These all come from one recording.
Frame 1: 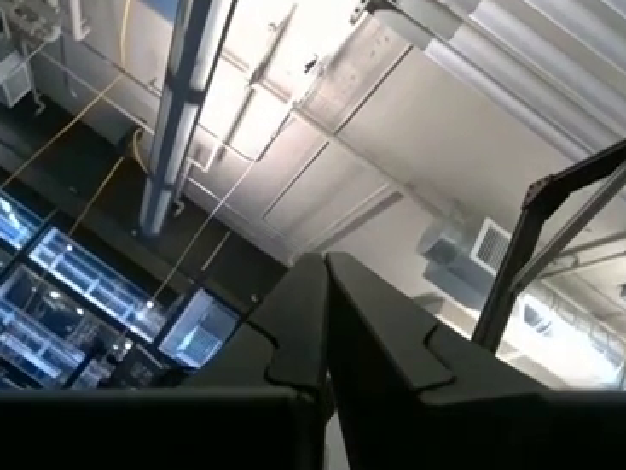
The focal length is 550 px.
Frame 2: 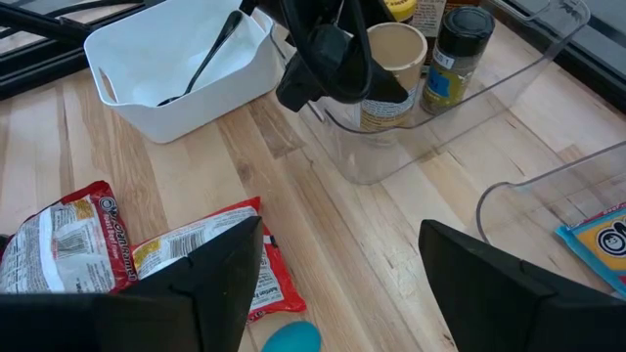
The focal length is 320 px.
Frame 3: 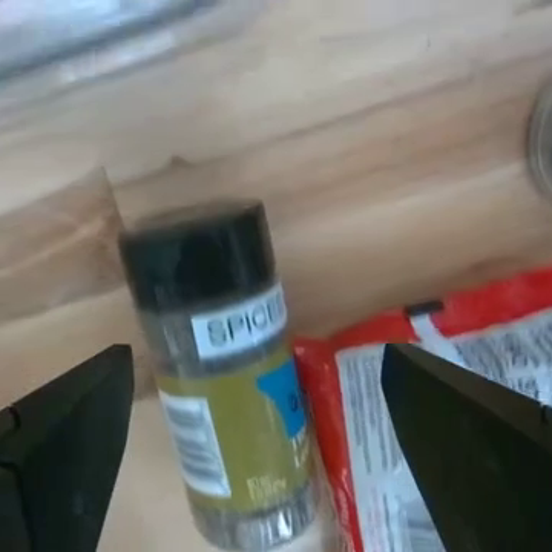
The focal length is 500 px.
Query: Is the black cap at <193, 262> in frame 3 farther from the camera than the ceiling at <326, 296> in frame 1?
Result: Yes
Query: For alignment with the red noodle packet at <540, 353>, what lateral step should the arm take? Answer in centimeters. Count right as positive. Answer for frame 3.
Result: 9.4
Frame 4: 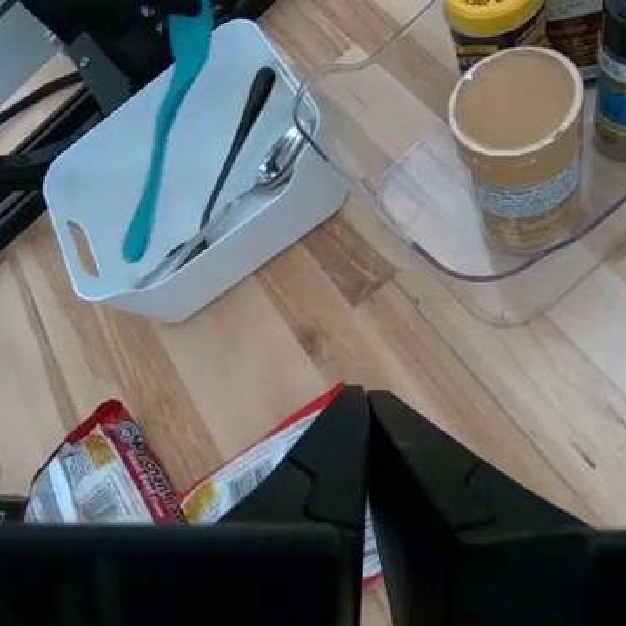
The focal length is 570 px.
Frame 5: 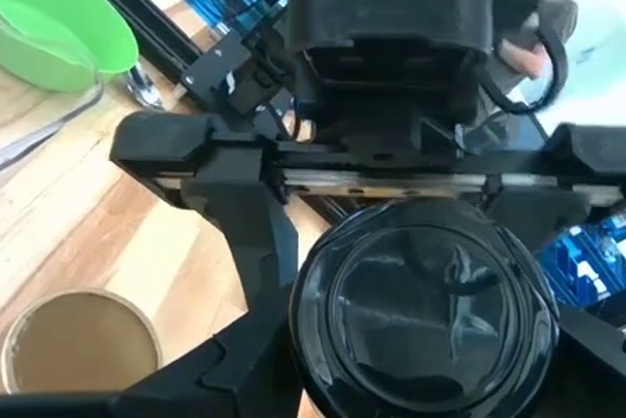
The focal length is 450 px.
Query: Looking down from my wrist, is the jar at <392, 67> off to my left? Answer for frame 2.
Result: No
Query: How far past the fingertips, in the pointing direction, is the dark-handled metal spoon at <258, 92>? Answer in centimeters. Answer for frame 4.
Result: 35.9
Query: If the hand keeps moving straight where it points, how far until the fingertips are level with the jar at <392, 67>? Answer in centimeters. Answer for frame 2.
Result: 17.1
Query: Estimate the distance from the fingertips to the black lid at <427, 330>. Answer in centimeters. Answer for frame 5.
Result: 3.6
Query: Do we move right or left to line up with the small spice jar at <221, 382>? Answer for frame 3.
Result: left
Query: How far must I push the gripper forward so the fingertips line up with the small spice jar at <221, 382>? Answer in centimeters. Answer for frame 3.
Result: 2.4
